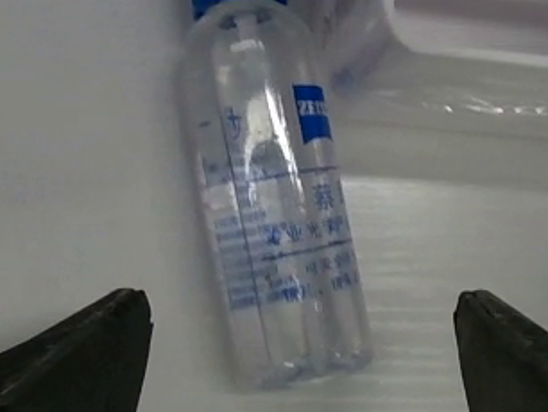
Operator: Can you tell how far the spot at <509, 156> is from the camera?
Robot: Approx. 19.3 cm.
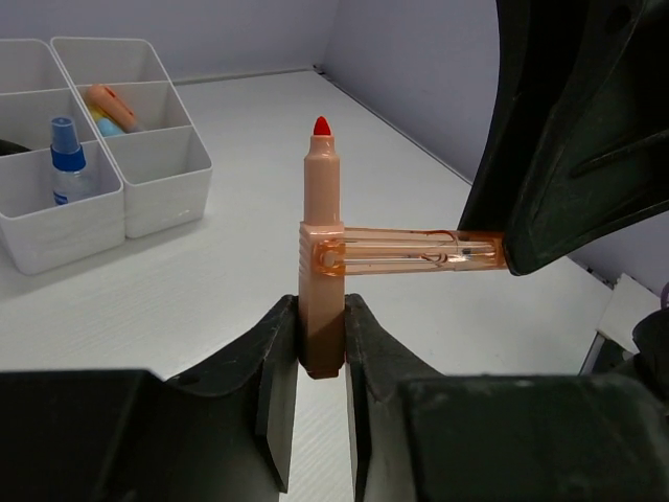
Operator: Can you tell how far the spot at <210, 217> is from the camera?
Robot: Approx. 46.8 cm.
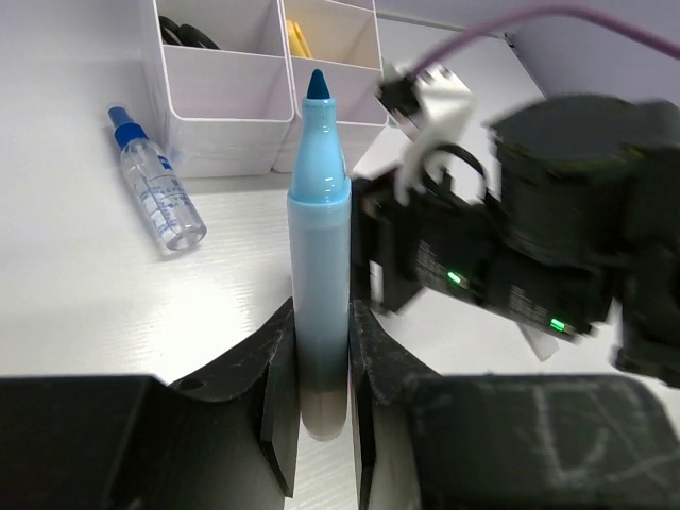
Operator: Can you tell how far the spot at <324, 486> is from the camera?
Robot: Approx. 27.5 cm.
